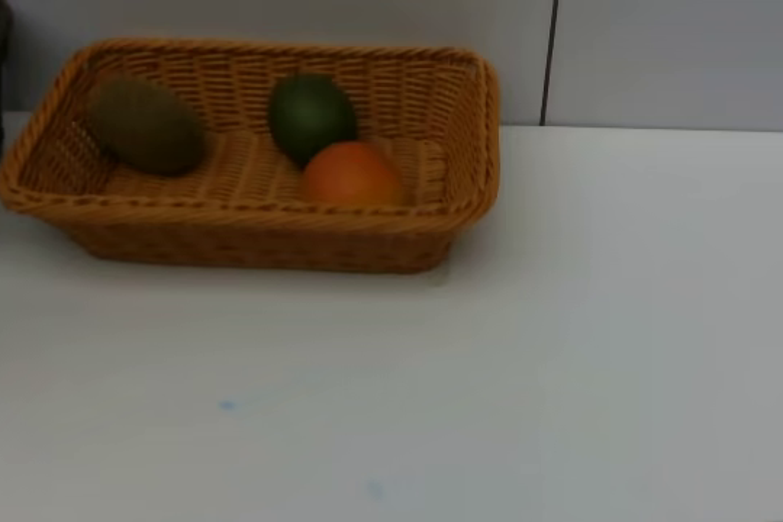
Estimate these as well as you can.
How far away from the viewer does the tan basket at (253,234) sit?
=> 51.8 cm
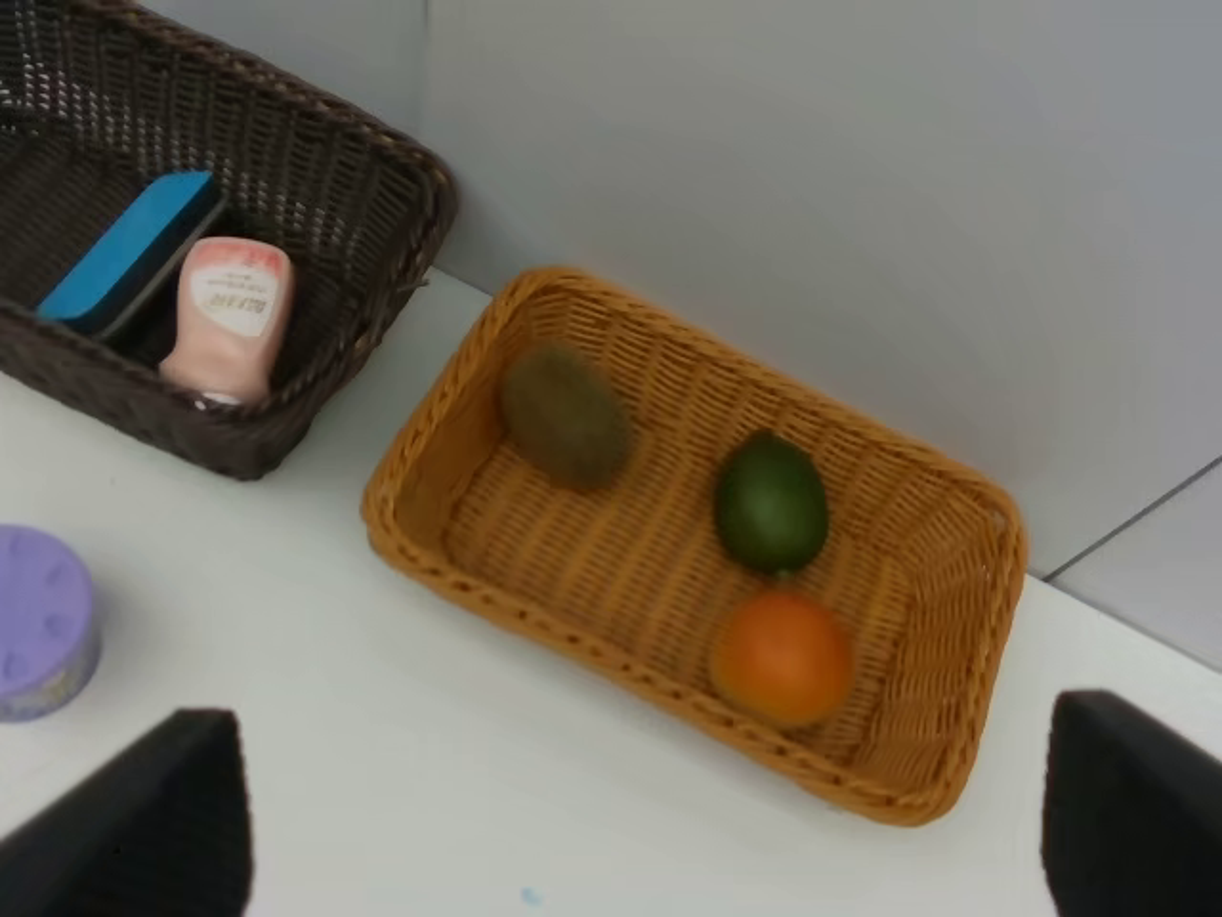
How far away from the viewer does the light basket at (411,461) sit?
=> 53.2 cm
